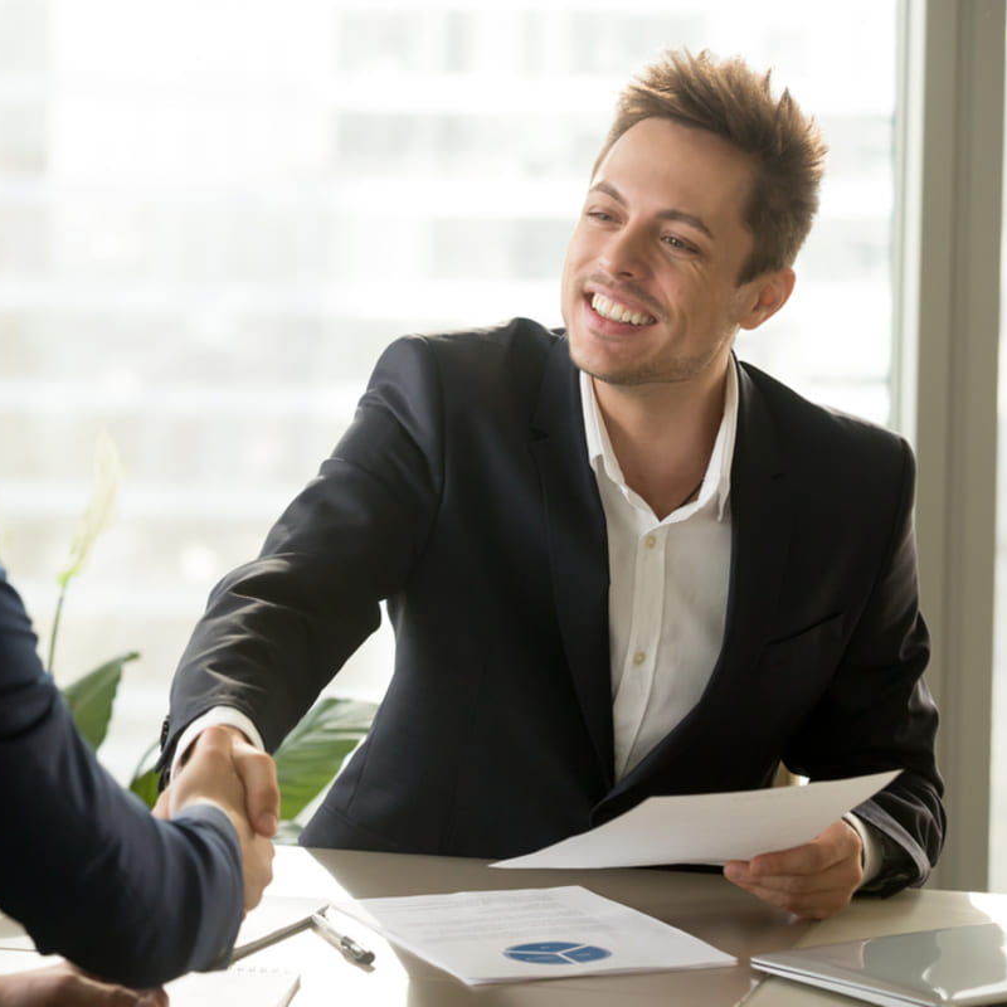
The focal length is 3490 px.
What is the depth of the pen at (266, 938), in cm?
268.3
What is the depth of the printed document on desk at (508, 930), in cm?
269.2
